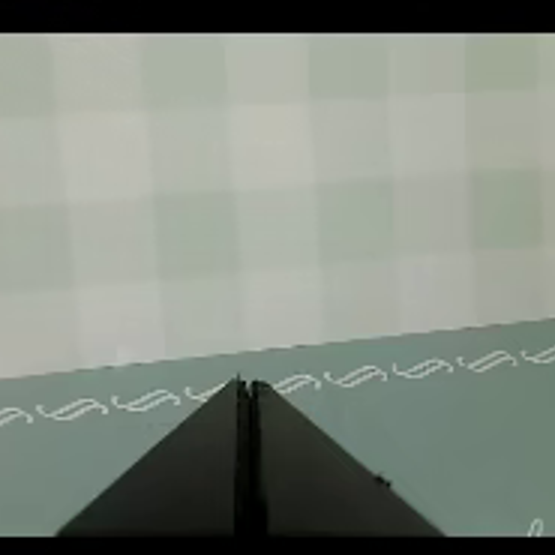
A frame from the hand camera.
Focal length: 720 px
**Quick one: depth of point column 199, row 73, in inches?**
13

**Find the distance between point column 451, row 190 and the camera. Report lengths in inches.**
14

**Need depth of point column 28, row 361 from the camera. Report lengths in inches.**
13

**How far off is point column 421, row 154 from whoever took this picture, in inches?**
14

